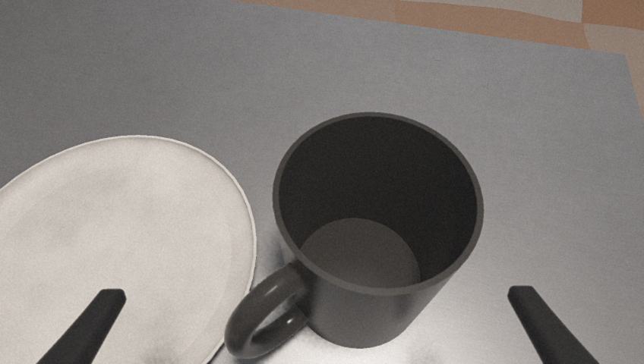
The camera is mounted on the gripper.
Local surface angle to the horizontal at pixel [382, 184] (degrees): 90
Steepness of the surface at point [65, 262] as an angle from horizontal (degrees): 0
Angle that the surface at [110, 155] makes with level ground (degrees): 25
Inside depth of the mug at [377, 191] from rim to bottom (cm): 8.5
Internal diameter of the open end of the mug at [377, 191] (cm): 6.6
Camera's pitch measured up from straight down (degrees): 32
